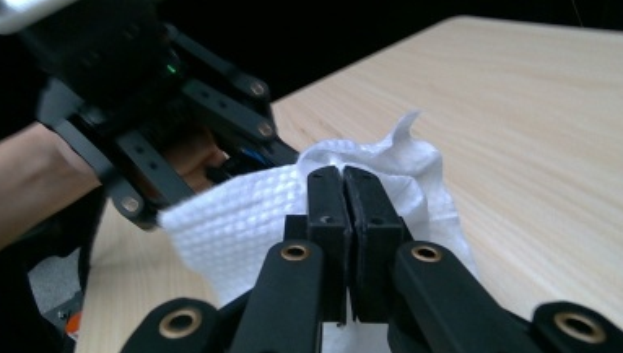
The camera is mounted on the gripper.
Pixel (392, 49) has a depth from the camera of 55 cm.
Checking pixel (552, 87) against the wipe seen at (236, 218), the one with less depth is the wipe seen at (236, 218).
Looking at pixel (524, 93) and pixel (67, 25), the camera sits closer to pixel (67, 25).
